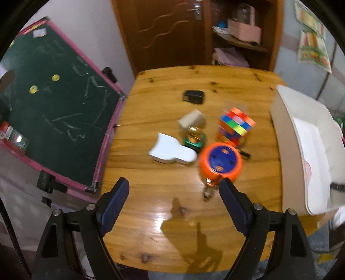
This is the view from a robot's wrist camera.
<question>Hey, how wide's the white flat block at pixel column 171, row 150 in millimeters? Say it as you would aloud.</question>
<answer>Forty-eight millimetres.</answer>
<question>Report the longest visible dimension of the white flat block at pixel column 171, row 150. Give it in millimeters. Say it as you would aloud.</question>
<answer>Eighty-six millimetres.</answer>
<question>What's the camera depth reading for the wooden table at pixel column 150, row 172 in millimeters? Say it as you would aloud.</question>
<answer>Two hundred sixty-three millimetres.</answer>
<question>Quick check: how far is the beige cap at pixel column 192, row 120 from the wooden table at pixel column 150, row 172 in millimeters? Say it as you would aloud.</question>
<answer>One hundred thirty-seven millimetres.</answer>
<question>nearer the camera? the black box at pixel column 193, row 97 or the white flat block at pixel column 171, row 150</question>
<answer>The white flat block.</answer>
